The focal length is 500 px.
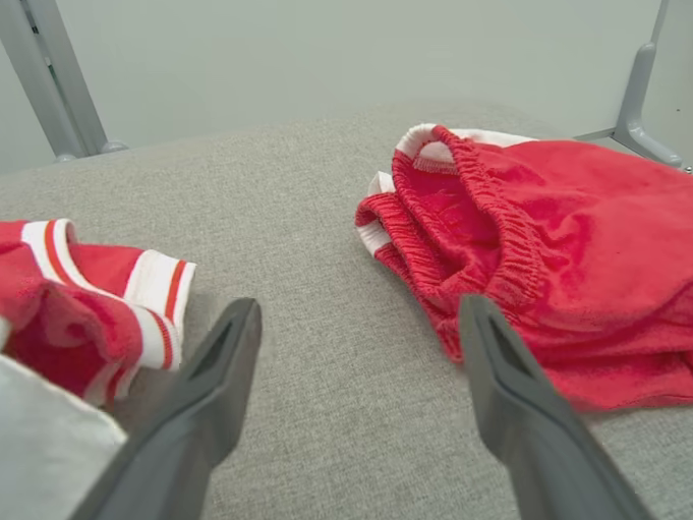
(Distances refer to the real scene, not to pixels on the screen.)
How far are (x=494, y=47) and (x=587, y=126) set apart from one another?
30.9 centimetres

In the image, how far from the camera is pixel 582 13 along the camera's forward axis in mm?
838

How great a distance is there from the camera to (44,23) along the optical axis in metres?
0.57

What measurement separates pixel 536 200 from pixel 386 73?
60.6 cm

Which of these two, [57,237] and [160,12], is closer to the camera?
[57,237]

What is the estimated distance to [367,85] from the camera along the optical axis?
2.533ft

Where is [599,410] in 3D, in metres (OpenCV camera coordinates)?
(0.091, 0.055, 0.180)

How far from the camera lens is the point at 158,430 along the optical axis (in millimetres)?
73

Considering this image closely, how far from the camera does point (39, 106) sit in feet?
2.03

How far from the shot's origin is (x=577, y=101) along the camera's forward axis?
3.097 feet

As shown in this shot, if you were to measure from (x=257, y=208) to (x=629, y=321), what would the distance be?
0.673ft

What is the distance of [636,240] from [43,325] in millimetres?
217

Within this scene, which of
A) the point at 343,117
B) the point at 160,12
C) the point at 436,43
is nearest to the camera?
the point at 343,117

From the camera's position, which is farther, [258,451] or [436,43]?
[436,43]

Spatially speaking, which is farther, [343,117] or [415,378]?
[343,117]

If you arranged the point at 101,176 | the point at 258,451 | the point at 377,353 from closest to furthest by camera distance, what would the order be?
the point at 258,451, the point at 377,353, the point at 101,176

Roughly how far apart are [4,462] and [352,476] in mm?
106

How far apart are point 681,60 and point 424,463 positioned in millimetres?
1947

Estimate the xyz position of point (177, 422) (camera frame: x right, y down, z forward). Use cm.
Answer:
(-2.6, 2.5, 7.4)

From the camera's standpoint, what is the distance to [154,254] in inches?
8.53

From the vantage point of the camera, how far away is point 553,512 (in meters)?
0.06

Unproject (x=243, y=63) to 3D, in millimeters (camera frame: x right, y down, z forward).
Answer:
(-141, -267, 686)

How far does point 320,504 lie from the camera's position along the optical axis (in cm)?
16.5
